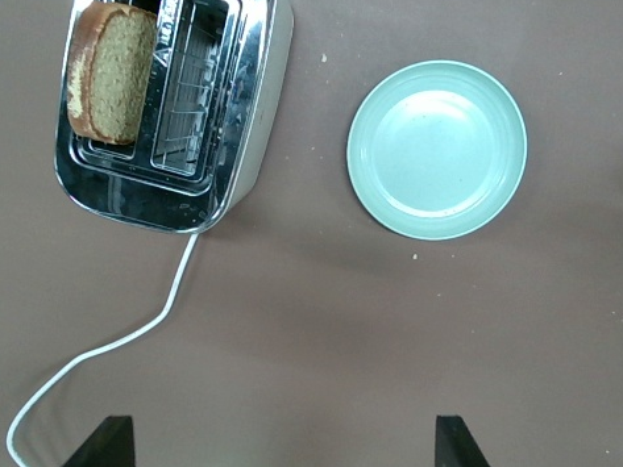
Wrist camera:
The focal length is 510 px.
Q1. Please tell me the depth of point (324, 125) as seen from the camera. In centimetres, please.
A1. Approx. 58.3cm

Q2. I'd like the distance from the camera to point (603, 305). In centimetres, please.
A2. Approx. 62.0cm

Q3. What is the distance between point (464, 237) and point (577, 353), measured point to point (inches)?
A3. Approx. 8.4in

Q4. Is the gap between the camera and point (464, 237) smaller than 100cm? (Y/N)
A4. Y

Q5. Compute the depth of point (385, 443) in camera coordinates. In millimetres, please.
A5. Approx. 678mm

